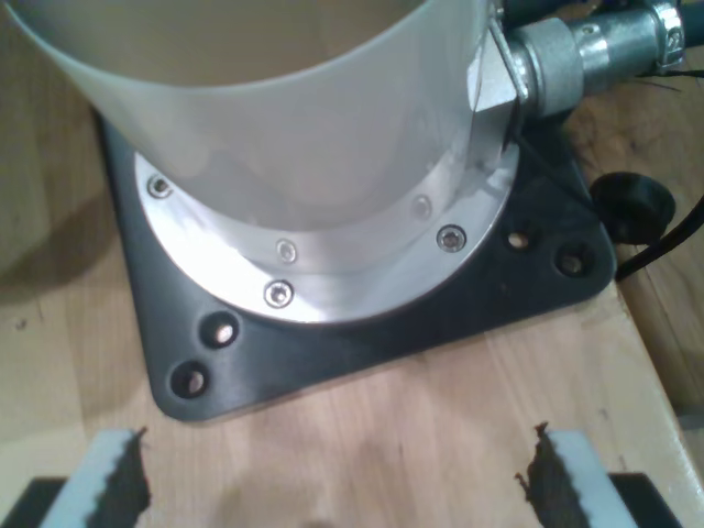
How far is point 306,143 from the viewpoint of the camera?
123mm

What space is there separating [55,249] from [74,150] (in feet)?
0.121

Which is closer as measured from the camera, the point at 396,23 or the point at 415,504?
the point at 396,23

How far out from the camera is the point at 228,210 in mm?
159

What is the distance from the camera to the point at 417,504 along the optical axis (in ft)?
0.638

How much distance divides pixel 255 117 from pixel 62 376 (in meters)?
0.144

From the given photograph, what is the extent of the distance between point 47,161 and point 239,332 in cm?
9.8

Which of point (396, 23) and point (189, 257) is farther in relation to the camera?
point (189, 257)

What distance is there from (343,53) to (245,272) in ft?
0.362

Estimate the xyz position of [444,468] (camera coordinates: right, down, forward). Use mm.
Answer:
(27, 58, 197)

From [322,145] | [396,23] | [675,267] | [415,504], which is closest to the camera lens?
[396,23]

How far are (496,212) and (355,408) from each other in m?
0.073

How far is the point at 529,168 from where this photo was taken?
214 mm

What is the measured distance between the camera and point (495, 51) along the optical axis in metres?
0.179

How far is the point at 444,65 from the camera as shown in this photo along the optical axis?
0.414ft

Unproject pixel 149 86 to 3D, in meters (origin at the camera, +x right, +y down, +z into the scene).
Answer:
(-0.032, -0.028, 0.105)

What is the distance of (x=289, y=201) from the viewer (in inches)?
5.84

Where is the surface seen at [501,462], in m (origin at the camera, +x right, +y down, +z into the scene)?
(0.043, 0.056, 0.195)

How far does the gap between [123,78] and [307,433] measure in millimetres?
128

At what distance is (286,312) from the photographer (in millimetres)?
198

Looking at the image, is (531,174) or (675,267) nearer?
(531,174)

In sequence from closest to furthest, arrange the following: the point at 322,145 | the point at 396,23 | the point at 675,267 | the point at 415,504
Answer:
the point at 396,23
the point at 322,145
the point at 415,504
the point at 675,267

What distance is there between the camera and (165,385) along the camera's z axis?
0.678 ft
